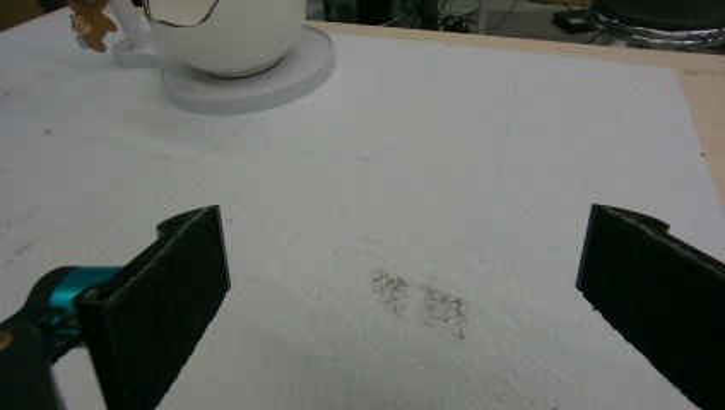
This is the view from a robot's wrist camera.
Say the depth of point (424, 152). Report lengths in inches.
10.3 inches
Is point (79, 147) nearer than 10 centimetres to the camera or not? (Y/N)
N
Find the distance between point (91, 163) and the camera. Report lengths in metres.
0.283 metres
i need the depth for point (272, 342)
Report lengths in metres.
0.173 metres
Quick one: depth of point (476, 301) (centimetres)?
18.1 centimetres
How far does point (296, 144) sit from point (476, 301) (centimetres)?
17.2 centimetres
